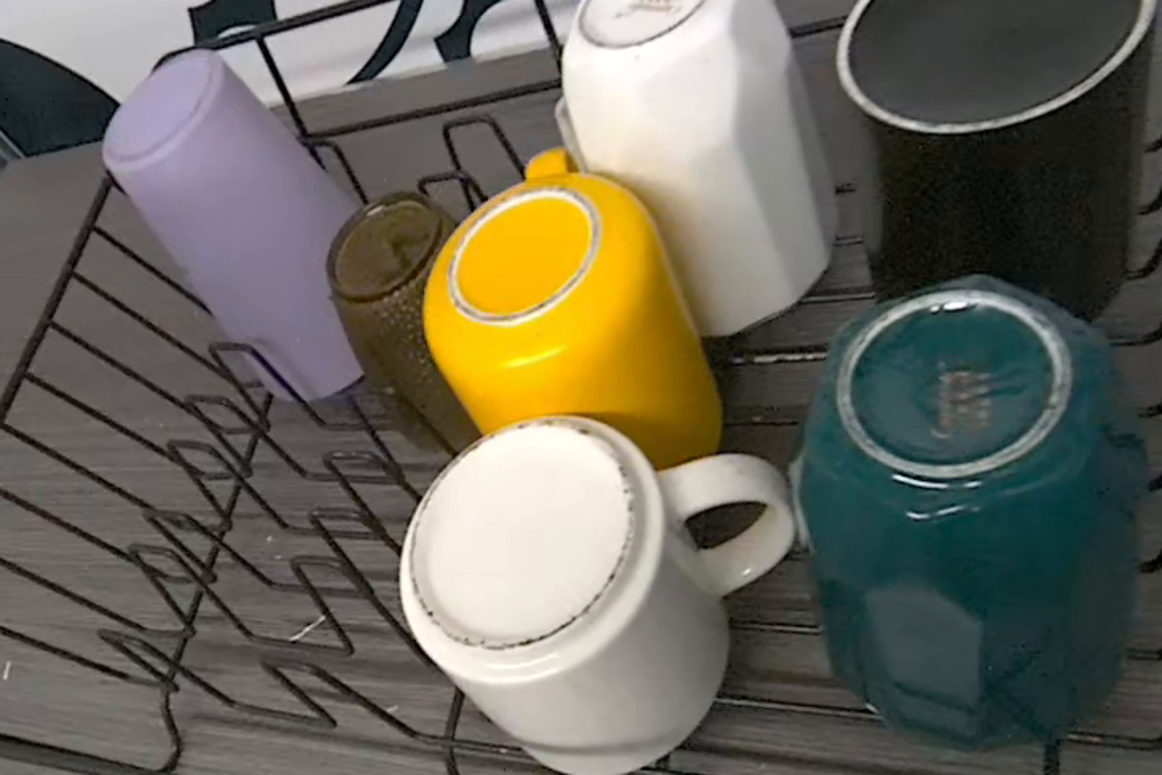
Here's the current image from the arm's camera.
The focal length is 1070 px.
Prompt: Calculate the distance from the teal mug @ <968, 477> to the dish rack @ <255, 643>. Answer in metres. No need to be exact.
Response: 0.29 metres

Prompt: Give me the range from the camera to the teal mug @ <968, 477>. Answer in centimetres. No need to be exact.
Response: 22 centimetres

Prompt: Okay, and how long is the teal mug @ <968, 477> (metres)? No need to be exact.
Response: 0.12 metres

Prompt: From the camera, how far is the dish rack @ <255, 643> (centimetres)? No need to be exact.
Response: 45 centimetres

